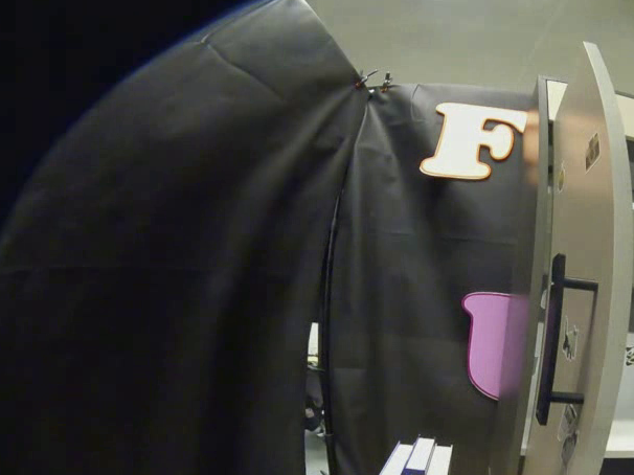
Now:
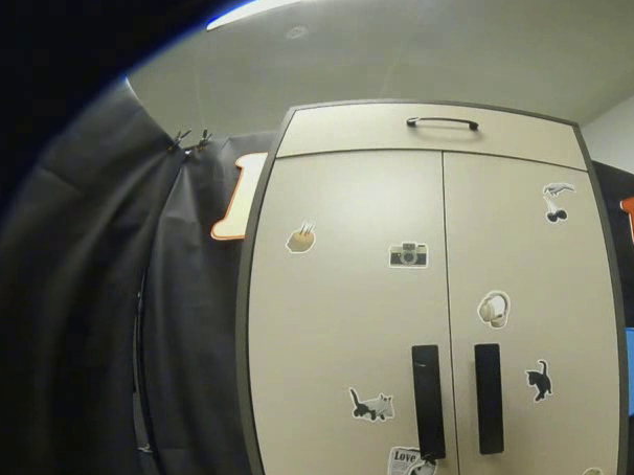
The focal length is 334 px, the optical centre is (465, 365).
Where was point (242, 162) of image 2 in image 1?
[443, 109]
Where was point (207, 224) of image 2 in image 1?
[410, 159]
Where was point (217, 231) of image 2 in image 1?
[427, 167]
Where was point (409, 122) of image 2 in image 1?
out of view
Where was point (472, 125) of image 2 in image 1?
out of view
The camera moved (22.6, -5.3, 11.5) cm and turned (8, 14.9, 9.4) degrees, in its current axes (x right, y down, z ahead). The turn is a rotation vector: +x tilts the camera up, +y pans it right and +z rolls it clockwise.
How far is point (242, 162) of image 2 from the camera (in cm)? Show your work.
In image 1: (443, 109)
Lens distortion: too large to triangulate
Depth by eye ~ 56.6 cm
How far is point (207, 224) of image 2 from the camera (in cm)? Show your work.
In image 1: (410, 159)
Lens distortion: too large to triangulate
Depth by eye ~ 56.5 cm
